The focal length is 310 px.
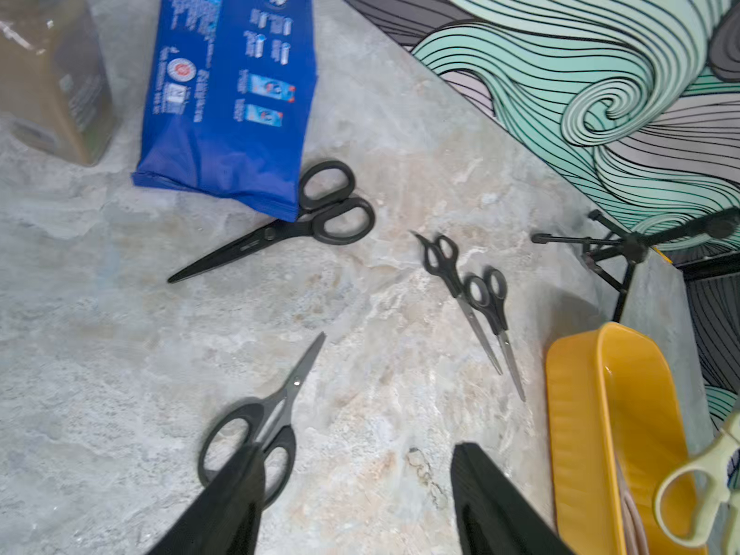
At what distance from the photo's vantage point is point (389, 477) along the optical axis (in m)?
0.24

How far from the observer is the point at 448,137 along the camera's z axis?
0.39 meters

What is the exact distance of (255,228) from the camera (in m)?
0.24

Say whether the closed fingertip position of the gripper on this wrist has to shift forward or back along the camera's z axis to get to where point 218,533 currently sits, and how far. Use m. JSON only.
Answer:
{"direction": "back", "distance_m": 0.030}

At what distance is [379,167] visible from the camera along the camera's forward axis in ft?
1.05

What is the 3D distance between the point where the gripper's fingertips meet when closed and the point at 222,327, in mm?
154

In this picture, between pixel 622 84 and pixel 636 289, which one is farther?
pixel 636 289

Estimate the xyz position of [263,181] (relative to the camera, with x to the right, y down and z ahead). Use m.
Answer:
(-0.078, -0.064, 0.223)

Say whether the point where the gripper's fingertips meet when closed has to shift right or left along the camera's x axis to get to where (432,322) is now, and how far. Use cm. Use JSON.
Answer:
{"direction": "right", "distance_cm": 6.4}

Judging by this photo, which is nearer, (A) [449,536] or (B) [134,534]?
(B) [134,534]

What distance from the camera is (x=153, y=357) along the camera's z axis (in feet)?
0.61

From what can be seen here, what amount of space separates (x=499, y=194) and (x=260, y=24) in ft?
1.05

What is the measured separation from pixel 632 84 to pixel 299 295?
0.51m

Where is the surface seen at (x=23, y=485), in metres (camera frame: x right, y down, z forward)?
(-0.175, 0.098, 0.148)

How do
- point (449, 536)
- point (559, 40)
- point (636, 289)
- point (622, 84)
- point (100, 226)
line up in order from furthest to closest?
1. point (636, 289)
2. point (622, 84)
3. point (559, 40)
4. point (449, 536)
5. point (100, 226)

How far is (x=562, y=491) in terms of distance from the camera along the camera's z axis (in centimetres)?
31.9

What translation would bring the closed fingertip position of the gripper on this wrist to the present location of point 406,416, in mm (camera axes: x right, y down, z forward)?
(34, 59, 171)

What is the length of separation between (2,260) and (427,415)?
0.999ft

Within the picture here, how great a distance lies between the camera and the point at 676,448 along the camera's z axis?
14.34 inches

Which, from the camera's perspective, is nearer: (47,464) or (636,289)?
(47,464)

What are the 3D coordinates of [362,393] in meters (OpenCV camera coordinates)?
(-0.006, 0.088, 0.250)

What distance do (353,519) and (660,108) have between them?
610mm

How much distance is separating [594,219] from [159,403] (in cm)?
61.3

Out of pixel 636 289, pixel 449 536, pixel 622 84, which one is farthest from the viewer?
pixel 636 289

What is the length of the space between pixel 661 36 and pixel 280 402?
557mm

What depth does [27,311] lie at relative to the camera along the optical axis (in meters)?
0.16

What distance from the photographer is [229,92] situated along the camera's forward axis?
0.22 metres
